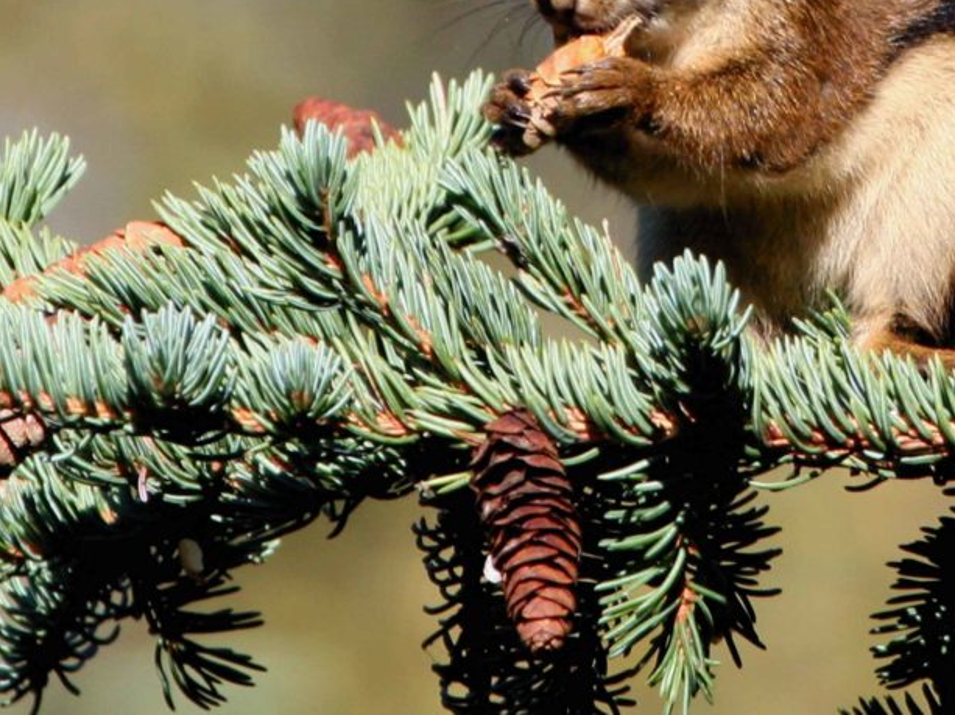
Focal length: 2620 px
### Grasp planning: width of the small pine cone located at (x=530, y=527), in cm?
1.8

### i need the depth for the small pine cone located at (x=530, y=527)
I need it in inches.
20.6

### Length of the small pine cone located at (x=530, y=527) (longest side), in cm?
4.8

